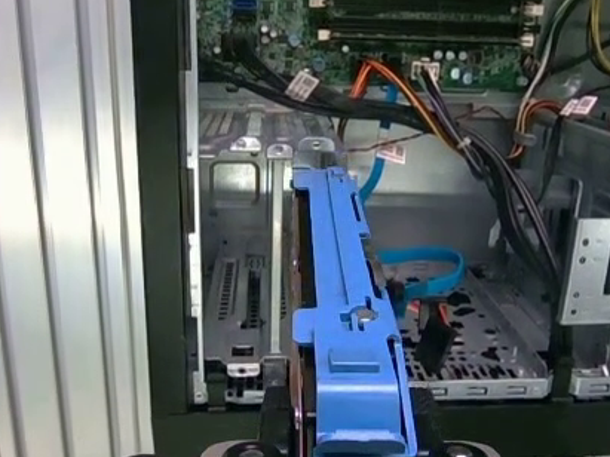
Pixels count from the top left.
pixel of the blue strip:
(348, 315)
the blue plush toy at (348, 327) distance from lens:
no blue plush toy in view
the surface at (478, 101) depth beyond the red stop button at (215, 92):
not in this picture
